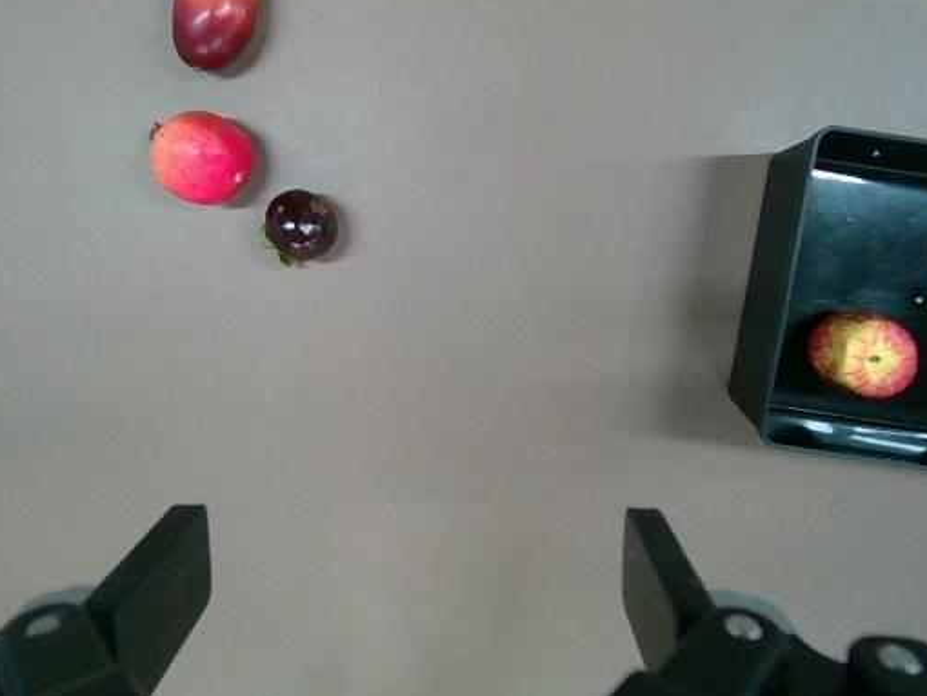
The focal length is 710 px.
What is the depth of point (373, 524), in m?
0.65
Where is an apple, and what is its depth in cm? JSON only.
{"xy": [864, 353], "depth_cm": 55.0}
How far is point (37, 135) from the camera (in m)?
0.63
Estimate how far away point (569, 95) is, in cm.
60.8
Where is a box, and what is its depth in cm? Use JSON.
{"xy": [873, 220], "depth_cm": 60.7}
